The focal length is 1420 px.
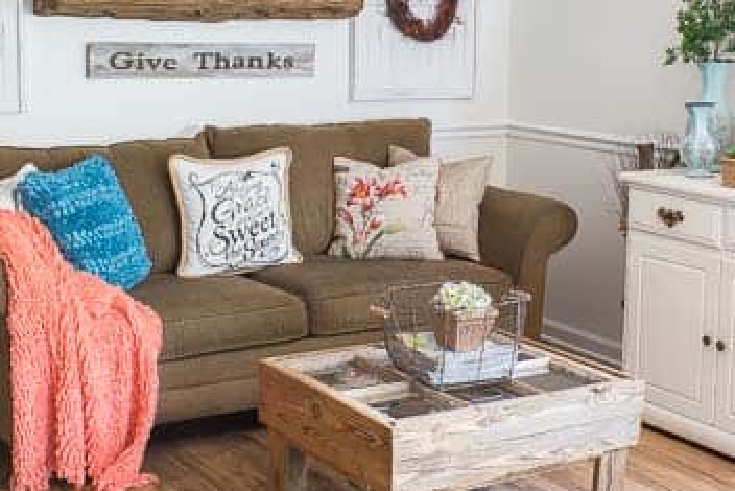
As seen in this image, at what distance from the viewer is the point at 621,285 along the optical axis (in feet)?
17.7

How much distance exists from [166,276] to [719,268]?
178cm

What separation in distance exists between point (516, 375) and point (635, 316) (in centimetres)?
95

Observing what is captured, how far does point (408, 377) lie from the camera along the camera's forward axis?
3749 mm

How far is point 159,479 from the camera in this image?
4.16m

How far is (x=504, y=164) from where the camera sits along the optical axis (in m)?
5.98

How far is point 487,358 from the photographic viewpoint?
12.2 ft

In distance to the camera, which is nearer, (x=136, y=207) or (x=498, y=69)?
(x=136, y=207)

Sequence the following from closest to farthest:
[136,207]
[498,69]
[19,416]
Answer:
1. [19,416]
2. [136,207]
3. [498,69]

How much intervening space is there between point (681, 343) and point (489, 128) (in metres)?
1.74

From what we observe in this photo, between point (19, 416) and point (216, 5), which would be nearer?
point (19, 416)

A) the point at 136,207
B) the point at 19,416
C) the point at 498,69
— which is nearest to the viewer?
the point at 19,416

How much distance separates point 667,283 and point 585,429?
3.22 ft

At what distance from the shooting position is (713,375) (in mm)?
4351

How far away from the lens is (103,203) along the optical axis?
4439 mm

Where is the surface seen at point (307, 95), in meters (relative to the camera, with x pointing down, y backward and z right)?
(-0.57, -5.43, -0.23)

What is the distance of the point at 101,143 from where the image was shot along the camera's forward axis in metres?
5.06

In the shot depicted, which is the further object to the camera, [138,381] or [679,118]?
[679,118]

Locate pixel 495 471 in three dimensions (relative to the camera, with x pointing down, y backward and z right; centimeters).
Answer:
(56, -354, 32)

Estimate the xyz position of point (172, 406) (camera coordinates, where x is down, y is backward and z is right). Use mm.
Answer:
(482, -4307, -584)

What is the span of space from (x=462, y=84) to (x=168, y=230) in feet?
5.31

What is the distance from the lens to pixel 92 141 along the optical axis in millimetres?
5035

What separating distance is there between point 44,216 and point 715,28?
7.36ft
